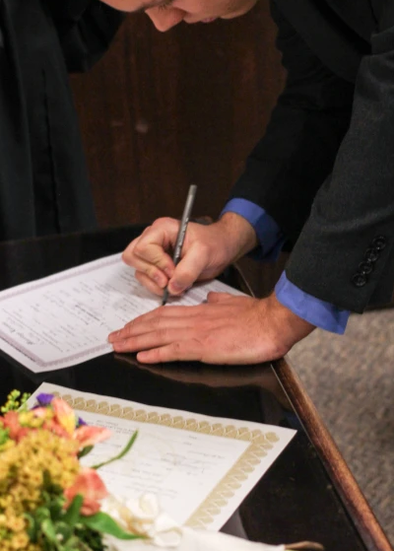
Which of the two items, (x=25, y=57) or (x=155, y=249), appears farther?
(x=25, y=57)

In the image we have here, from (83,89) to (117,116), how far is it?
0.13 m

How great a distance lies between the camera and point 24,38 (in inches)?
72.2

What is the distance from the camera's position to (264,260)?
1.49m

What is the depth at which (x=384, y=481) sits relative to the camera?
7.17 ft

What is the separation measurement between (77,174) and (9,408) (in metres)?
1.33

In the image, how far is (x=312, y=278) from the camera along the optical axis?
1.12 m

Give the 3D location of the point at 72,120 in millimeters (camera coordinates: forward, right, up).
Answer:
(1952, -266, 330)

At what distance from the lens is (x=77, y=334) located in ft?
3.96

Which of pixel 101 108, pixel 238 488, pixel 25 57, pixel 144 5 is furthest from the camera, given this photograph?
pixel 101 108

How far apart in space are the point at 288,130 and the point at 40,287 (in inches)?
18.4

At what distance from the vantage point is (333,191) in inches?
43.6

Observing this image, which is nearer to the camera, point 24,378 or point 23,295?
point 24,378

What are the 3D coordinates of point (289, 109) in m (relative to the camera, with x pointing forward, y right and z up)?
(1.49, 0.15, 0.27)

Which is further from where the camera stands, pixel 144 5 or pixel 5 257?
pixel 5 257

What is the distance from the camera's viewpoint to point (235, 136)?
9.14ft

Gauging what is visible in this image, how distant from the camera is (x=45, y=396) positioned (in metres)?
0.70

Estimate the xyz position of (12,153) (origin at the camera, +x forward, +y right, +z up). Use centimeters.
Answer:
(184, -37, 25)

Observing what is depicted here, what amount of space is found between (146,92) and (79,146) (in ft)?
2.39

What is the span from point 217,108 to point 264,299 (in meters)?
1.67

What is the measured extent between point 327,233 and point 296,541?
43 centimetres

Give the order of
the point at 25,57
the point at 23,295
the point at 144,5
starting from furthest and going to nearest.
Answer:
the point at 25,57
the point at 23,295
the point at 144,5

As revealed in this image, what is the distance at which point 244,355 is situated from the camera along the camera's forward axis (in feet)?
3.63
